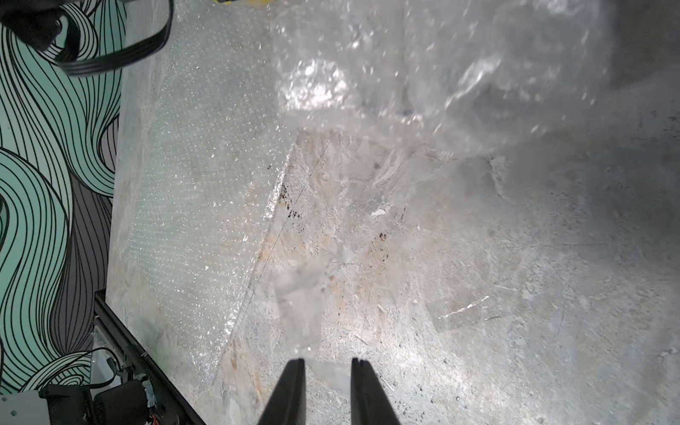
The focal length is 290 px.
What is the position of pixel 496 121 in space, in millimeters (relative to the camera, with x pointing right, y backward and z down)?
(92, -179, -51)

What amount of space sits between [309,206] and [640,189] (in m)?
0.200

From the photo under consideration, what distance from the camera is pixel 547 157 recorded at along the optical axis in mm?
166

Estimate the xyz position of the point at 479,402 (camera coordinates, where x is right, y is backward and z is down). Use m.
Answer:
(0.083, -0.180, 0.107)

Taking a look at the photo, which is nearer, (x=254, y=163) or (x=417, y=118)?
(x=417, y=118)

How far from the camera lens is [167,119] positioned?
0.405 m

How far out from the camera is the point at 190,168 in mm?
361

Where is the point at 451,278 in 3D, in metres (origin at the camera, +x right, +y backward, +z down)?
(0.070, -0.190, 0.039)

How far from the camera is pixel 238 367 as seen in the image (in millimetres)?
305

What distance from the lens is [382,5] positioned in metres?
0.219

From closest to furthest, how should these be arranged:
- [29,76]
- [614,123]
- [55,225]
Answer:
[614,123]
[29,76]
[55,225]

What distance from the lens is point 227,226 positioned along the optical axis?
31.4 centimetres

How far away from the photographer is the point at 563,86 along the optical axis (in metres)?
0.163

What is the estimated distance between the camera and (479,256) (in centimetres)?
18.2

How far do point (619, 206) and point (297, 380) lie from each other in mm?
170

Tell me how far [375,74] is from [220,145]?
0.644 feet

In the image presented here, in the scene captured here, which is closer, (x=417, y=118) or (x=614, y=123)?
(x=614, y=123)

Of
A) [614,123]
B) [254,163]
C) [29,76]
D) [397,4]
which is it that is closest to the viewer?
[614,123]

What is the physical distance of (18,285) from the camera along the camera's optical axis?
1.640 ft

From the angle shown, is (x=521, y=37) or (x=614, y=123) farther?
(x=521, y=37)

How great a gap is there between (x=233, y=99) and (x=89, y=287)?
0.577 metres

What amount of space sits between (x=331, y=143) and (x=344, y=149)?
0.049 feet

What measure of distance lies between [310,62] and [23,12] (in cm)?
18.3
